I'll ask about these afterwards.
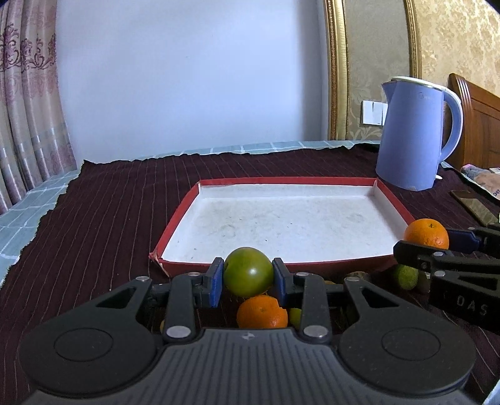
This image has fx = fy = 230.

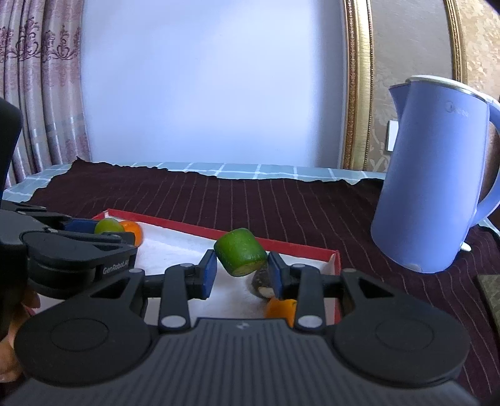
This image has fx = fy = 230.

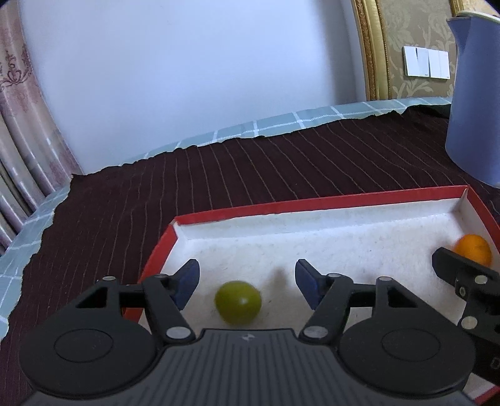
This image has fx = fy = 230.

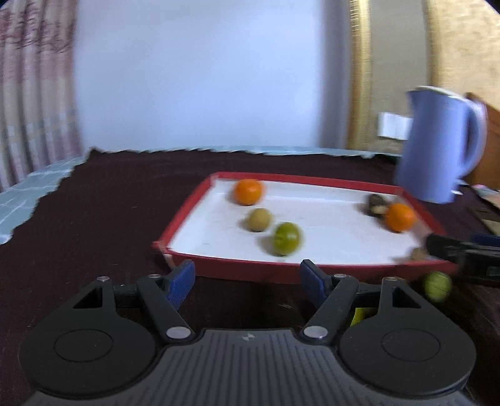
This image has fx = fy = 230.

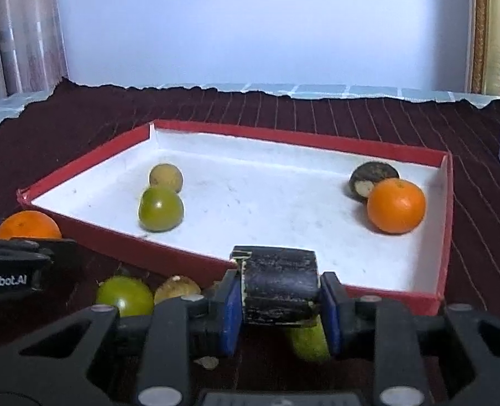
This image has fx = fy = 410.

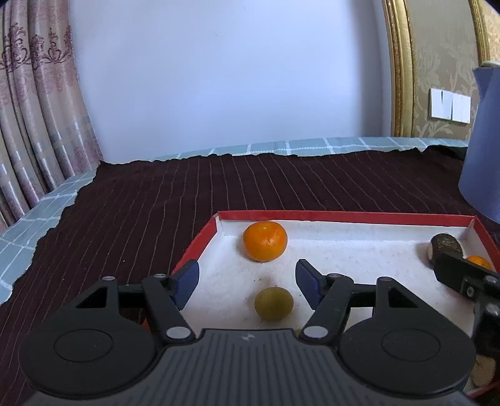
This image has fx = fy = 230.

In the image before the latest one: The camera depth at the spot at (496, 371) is 5.7 cm.
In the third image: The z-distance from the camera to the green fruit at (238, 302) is 15.2 cm.
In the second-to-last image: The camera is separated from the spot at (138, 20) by 105.4 cm.
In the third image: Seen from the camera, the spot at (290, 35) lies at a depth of 53.9 cm.
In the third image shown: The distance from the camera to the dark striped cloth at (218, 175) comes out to 34.7 cm.
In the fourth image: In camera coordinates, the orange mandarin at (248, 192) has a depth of 32.4 cm.
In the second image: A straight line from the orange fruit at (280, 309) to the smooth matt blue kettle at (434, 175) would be 21.4 cm long.
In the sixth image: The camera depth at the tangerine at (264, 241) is 21.9 cm.
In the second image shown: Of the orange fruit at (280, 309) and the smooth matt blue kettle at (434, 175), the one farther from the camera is the smooth matt blue kettle.
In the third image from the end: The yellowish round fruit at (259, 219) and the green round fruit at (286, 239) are 5.0 cm apart.
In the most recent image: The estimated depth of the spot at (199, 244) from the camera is 22.8 cm.
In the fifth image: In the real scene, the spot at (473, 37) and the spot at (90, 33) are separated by 107.5 cm, point to point.
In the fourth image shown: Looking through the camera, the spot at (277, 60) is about 74.2 cm away.
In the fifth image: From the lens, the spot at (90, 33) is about 114.6 cm away.
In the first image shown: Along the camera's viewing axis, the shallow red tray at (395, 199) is 30.9 cm out.
